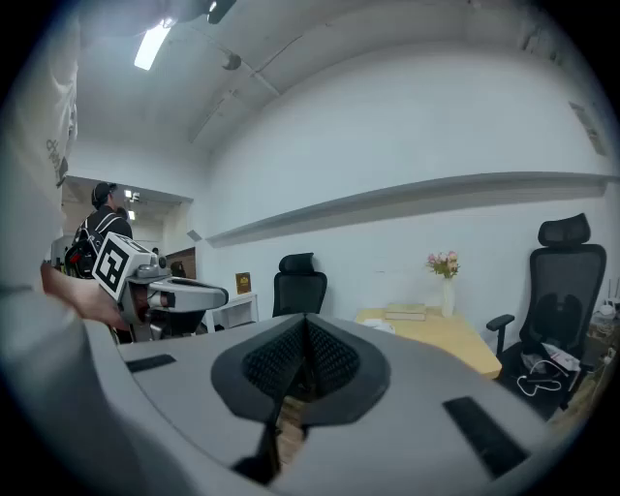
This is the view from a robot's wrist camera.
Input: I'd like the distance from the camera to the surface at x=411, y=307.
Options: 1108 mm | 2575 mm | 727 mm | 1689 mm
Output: 727 mm
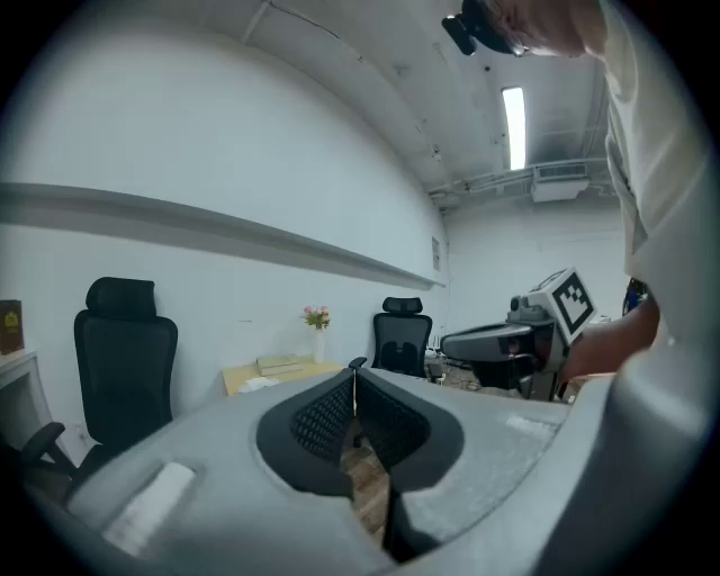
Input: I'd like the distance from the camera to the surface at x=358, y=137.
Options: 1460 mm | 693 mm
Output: 1460 mm
